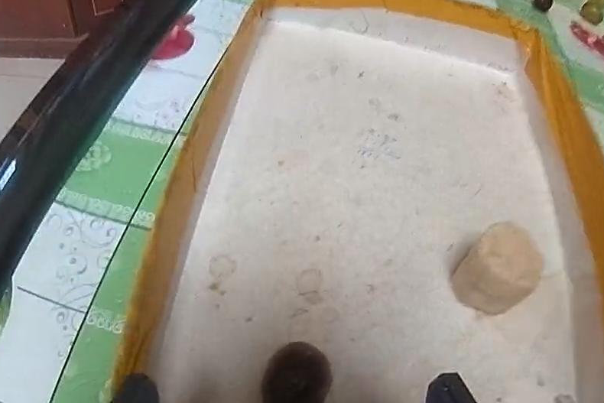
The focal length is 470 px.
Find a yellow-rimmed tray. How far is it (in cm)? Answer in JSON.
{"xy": [596, 220], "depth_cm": 19.4}
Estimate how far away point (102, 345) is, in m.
0.171
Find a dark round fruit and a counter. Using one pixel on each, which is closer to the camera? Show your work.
Dark round fruit: at (296, 378), depth ≈ 15.1 cm
Counter: at (99, 190), depth ≈ 20.9 cm
Comparison: 15.1 < 20.9
Closer: dark round fruit
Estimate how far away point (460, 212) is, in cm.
22.0
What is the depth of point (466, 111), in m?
0.261
